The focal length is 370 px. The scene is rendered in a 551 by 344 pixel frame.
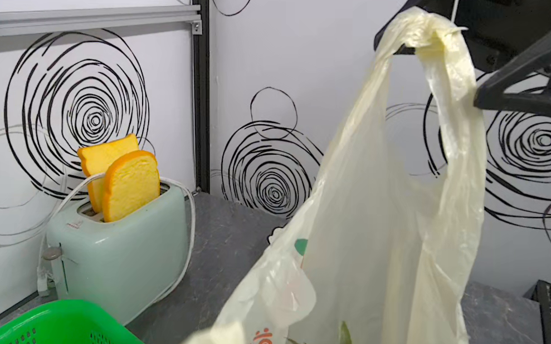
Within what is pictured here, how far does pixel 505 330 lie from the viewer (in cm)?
63.9

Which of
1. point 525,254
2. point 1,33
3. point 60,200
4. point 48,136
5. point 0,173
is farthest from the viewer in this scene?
point 525,254

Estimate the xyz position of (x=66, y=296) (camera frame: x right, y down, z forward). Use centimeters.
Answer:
(-30.4, 17.0, 49.4)

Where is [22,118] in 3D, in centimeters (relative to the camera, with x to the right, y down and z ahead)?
(-41.9, -8.4, 55.3)

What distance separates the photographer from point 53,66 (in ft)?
1.92

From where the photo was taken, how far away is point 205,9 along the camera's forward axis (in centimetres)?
86.2

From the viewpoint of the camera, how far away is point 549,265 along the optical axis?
739mm

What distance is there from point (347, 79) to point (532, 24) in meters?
0.50

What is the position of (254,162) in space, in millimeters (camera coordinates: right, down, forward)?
(-62, -20, 948)

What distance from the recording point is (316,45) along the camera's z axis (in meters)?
0.80

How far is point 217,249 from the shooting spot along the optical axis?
2.464 feet

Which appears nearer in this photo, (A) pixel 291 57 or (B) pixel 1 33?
(B) pixel 1 33

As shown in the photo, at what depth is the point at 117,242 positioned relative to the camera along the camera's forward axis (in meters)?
0.49

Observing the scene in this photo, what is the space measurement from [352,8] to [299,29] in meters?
0.11

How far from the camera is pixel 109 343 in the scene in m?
0.42

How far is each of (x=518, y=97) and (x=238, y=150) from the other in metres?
0.73

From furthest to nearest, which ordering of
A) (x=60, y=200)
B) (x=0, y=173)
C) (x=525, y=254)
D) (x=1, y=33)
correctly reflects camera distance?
(x=525, y=254)
(x=60, y=200)
(x=0, y=173)
(x=1, y=33)

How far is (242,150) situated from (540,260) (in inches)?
23.95

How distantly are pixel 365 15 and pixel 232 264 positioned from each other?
50.4 centimetres

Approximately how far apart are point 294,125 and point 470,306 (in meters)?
0.45

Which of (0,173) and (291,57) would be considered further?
(291,57)

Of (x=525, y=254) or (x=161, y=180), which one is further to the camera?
(x=525, y=254)

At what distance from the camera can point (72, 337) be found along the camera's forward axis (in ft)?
1.46
